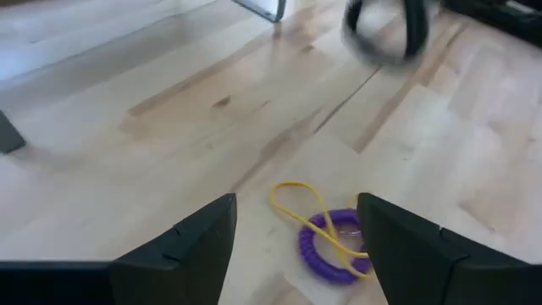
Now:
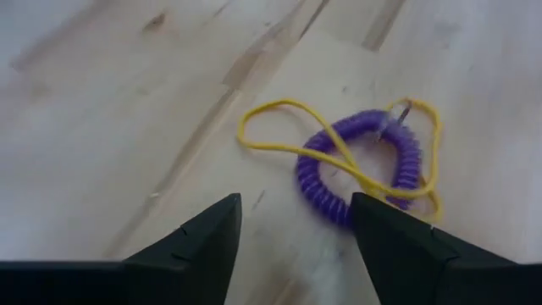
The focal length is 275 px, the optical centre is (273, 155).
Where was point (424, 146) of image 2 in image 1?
hidden
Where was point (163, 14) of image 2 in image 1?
[228, 98]
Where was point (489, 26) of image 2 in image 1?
[435, 154]
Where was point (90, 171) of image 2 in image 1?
[168, 191]
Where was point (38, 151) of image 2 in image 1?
[136, 171]
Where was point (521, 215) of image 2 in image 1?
hidden
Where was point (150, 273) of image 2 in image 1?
on the gripper
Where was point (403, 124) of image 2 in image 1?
hidden
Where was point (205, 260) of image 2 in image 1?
on the gripper
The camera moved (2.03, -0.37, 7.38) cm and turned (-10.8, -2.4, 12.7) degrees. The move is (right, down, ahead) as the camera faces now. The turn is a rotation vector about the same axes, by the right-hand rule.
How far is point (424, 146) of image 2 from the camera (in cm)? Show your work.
In image 1: hidden, so can't triangulate
Depth by eye ≈ 12.5 cm
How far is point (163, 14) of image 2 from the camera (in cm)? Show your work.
In image 1: (228, 98)
Lens distortion: small
Without the rotation = (228, 98) rotated by (10.8, 2.4, -12.7) degrees = (220, 53)
Shift in x = 220 − 163 = 57 px
Pixels from centre = 220 − 273 = -53 px
Depth = (focal length × move right − pixels from centre × move ahead) / shift = (275 × 2.03 − (-53) × 7.38) / 57 = (558.25 − (-391.14)) / 57 = 949.39 / 57 = 16.7 cm
